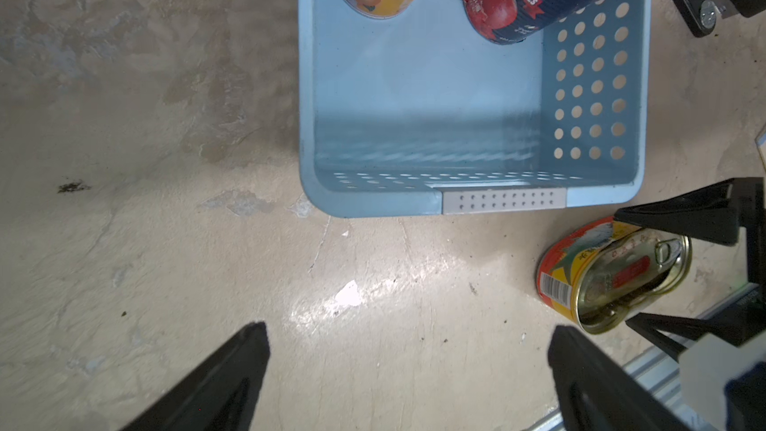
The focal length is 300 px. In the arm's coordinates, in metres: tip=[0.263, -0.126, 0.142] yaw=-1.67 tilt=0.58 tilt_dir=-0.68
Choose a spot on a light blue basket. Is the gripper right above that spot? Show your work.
Light blue basket: pixel (445, 122)
Where the gripper would land: (354, 247)
Offset right in the image ≈ 0.070 m
Offset up in the image ≈ 0.087 m
Image right, in the arm's axes = (cos(yaw), sin(yaw)) = (cos(-1.67), sin(-1.67)) = (-0.099, -0.995)
Image up, in the arm's axes = (-sin(yaw), cos(yaw)) = (0.995, -0.099)
Move = offset right × image right + offset up × image up = 0.070 × (-0.099, -0.995) + 0.087 × (0.995, -0.099) = (0.080, -0.078) m
New position = tip + move = (0.263, -0.126) + (0.080, -0.078) = (0.343, -0.204) m
Length of the move = √(0.080² + (-0.078)²) = 0.112 m
Lined up (within 0.02 m)? 0.112 ≥ 0.02, so no
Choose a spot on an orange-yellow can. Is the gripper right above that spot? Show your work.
Orange-yellow can: pixel (615, 264)
Where the gripper would land: (354, 247)
Offset right in the image ≈ 0.217 m
Offset up in the image ≈ -0.023 m
Image right, in the arm's axes = (cos(yaw), sin(yaw)) = (cos(-1.67), sin(-1.67)) = (-0.099, -0.995)
Image up, in the arm's axes = (-sin(yaw), cos(yaw)) = (0.995, -0.099)
Move = offset right × image right + offset up × image up = 0.217 × (-0.099, -0.995) + (-0.023) × (0.995, -0.099) = (-0.044, -0.214) m
New position = tip + move = (0.263, -0.126) + (-0.044, -0.214) = (0.219, -0.340) m
Length of the move = √((-0.044)² + (-0.214)²) = 0.218 m
Lined up (within 0.02 m)? 0.218 ≥ 0.02, so no
